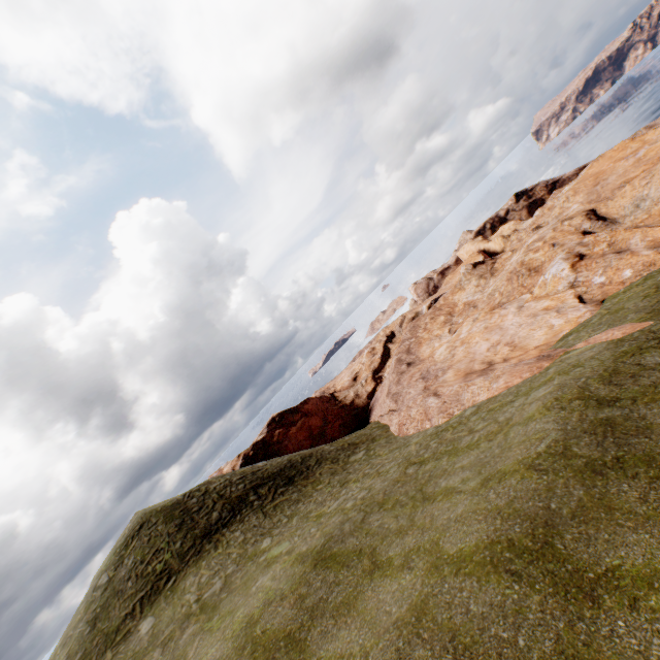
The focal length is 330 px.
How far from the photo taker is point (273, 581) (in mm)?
13078

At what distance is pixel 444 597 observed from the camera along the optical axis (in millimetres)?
6879

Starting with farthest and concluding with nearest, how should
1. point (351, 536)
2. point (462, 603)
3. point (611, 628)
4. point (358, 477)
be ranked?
point (358, 477)
point (351, 536)
point (462, 603)
point (611, 628)

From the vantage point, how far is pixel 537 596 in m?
5.93

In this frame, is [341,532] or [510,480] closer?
[510,480]

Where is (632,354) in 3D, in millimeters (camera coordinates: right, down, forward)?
(10598, 849, 11555)

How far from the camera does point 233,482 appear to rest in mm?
26562

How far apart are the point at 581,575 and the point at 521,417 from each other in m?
7.22

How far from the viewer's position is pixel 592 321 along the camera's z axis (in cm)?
1753

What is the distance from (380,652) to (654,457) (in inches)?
289

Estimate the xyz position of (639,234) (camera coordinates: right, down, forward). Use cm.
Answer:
(1927, -593, 2052)

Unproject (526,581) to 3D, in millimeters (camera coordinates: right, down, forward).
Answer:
(3730, 4768, 6266)

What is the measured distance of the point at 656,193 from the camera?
23031mm

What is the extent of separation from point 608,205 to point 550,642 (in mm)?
32047

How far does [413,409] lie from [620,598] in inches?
749

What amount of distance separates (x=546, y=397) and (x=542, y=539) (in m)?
6.62

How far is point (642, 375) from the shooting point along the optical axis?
10.2 metres

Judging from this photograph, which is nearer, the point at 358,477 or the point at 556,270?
the point at 358,477

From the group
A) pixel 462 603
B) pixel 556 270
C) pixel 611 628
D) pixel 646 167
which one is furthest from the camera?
pixel 646 167

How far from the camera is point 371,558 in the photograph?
10.6m

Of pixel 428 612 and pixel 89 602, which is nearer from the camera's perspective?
pixel 428 612

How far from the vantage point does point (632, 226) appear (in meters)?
23.4

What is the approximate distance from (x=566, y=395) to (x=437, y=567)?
735 cm
